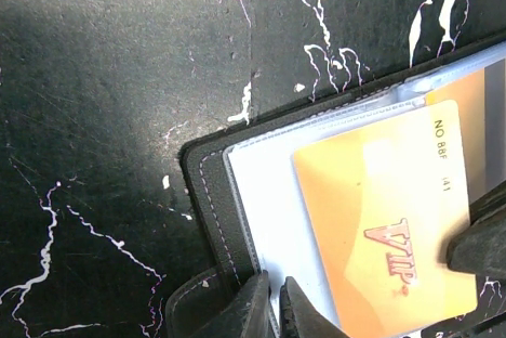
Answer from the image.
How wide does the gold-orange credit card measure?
About 0.053 m.
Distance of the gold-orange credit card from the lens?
Looks like 0.141 m.
